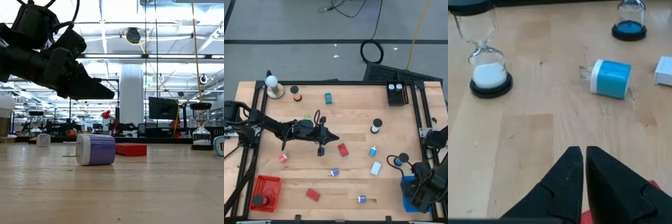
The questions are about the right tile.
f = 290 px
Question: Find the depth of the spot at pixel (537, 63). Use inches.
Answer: 13.7

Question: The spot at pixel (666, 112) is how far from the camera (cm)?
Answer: 27.6

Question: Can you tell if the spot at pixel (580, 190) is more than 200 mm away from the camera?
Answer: no

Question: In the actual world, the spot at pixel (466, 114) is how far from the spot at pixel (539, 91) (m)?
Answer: 0.077

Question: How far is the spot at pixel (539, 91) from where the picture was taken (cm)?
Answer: 30.8

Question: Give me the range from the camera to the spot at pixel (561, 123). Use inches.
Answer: 10.6

